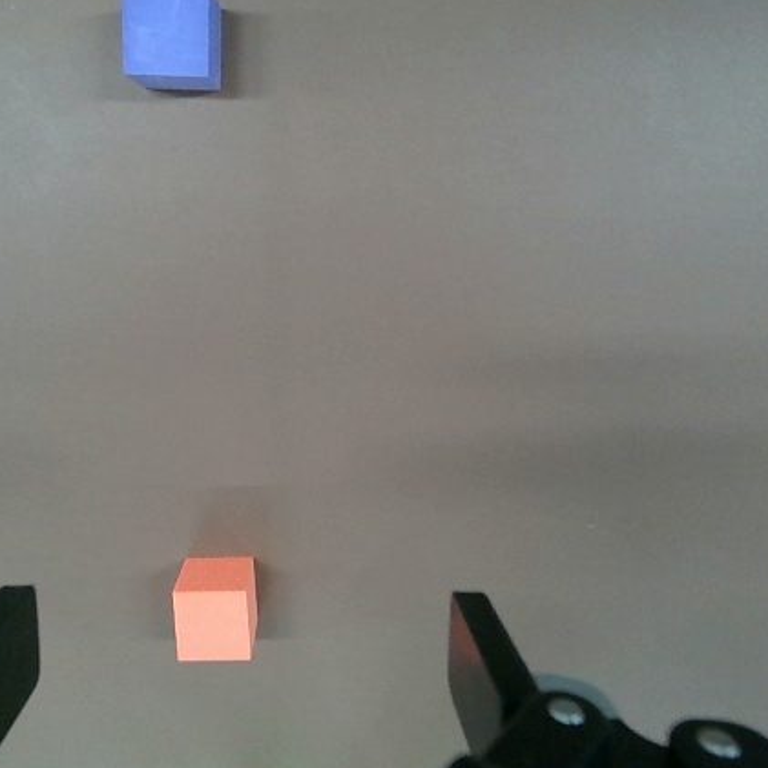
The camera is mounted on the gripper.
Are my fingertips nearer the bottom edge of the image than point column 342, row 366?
Yes.
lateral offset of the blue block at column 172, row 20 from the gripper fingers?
0.071 metres to the left, approximately.
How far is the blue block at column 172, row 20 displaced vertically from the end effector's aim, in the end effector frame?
I'd say 0.244 metres up.
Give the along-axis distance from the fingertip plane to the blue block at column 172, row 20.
0.346 metres in the pointing direction.
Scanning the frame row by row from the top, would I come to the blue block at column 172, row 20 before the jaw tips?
Yes.
